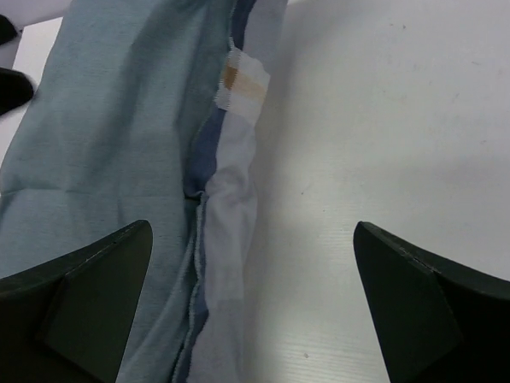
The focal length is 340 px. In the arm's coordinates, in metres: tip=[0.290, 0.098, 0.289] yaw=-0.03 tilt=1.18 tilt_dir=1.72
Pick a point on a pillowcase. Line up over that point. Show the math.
Pillowcase: pixel (108, 147)
Going straight down, the gripper lands at: (340, 255)
Error right in the picture ≈ -0.179 m
Error up in the picture ≈ 0.092 m
Picture right, in the arm's axes = (cos(yaw), sin(yaw)) = (cos(-0.03), sin(-0.03)) = (1.000, -0.030)
Picture up, in the arm's axes = (-sin(yaw), cos(yaw)) = (0.030, 1.000)
Move = error right × picture right + error up × picture up = -0.179 × (1.000, -0.030) + 0.092 × (0.030, 1.000) = (-0.176, 0.097) m
Target = tip + move = (0.290, 0.098) + (-0.176, 0.097) = (0.114, 0.195) m
Distance to move = √((-0.176)² + 0.097²) = 0.201 m
Lined up before the move (within 0.02 m)? 0.201 ≥ 0.02, so no
